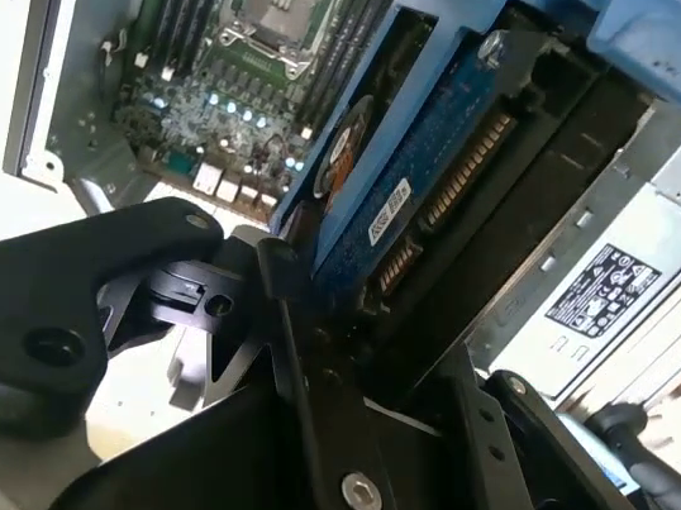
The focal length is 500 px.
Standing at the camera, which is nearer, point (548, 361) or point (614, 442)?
point (548, 361)

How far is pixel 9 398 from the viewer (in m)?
0.06

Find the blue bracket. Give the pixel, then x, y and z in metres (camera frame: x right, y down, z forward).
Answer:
(637, 15), at (0.043, -0.035, 0.074)

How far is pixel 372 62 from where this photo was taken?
6.43 inches

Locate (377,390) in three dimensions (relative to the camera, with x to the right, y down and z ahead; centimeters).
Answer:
(0.8, 2.9, 10.7)

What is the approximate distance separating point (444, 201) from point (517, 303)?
30.2 cm

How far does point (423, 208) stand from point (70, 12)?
0.810ft

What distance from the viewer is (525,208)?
0.09 m

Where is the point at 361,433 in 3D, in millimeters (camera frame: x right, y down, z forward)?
(3, 27, 76)

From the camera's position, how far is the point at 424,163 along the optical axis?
0.10m

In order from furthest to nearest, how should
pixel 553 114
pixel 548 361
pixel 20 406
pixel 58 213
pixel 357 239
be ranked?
1. pixel 548 361
2. pixel 58 213
3. pixel 357 239
4. pixel 553 114
5. pixel 20 406

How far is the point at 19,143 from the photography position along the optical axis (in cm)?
28.3

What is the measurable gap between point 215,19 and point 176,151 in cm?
11.2

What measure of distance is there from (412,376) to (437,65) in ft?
0.22

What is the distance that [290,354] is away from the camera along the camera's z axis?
8.5 centimetres

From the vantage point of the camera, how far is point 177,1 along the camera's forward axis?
0.38 m

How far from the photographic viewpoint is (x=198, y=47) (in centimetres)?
39.6

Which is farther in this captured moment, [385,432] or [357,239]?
[357,239]
